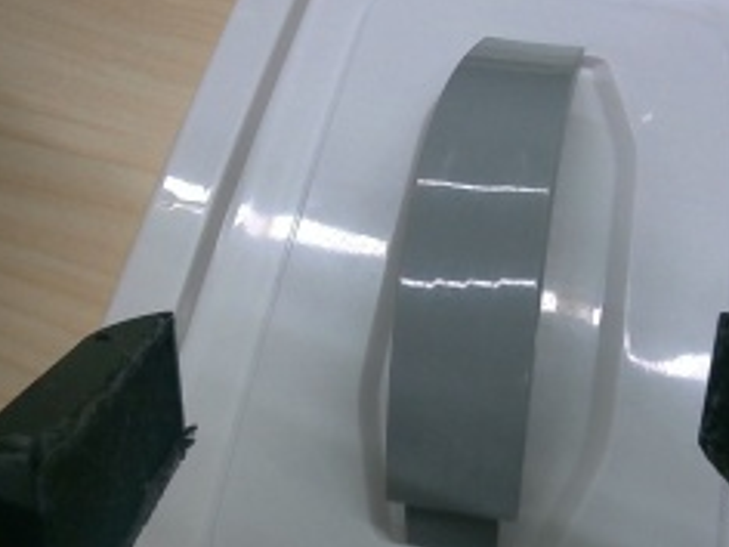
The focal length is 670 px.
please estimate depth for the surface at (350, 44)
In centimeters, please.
20 centimeters.
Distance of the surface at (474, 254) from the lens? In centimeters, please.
12 centimeters.
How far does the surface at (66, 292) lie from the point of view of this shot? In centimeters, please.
17 centimeters.
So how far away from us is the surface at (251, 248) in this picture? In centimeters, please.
17 centimeters.
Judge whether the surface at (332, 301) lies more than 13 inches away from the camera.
Nope.
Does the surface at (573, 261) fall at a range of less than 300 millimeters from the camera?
Yep.
